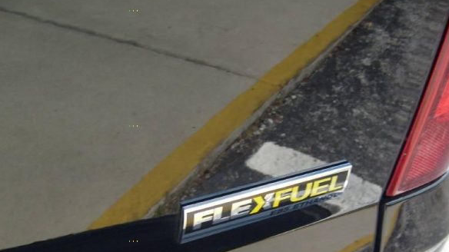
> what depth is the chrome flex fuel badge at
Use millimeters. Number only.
730
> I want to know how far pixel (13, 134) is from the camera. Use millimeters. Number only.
639
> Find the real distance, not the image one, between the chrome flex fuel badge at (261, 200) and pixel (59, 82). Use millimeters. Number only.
177
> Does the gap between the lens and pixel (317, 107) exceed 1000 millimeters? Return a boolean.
false
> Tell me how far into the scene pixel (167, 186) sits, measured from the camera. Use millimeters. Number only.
684
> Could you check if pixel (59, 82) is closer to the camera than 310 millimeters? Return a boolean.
false
